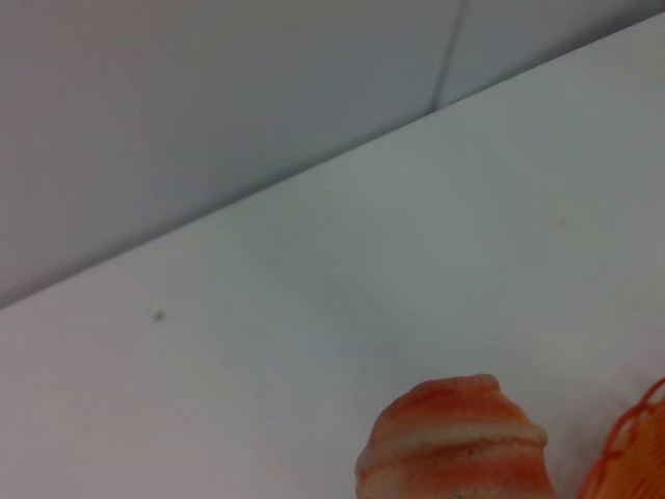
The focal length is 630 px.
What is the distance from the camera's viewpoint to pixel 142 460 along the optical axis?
316mm

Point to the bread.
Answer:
(454, 442)

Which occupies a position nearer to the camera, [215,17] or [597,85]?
[215,17]

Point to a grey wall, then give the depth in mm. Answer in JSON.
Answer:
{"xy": [209, 104], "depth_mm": 368}

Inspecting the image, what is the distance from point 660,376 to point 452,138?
233 millimetres

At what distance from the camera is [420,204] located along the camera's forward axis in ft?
1.50

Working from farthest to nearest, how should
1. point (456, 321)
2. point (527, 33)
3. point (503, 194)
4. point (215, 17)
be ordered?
point (527, 33) > point (503, 194) > point (456, 321) > point (215, 17)

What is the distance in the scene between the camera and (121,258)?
1.312 ft

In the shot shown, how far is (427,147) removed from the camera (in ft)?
1.64

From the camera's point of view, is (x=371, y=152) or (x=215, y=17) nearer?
(x=215, y=17)

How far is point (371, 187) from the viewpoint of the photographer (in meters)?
0.46

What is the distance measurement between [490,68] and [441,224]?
7.40 inches

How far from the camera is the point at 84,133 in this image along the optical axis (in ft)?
1.08

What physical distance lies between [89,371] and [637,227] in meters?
0.38

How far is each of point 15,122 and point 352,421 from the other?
0.22 meters

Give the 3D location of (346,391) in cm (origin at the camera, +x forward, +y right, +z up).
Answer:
(35.0, 1.2, -7.7)

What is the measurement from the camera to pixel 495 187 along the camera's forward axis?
1.555 feet

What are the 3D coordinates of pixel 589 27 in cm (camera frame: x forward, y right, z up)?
(62.4, 25.7, 22.0)

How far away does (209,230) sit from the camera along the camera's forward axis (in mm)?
422
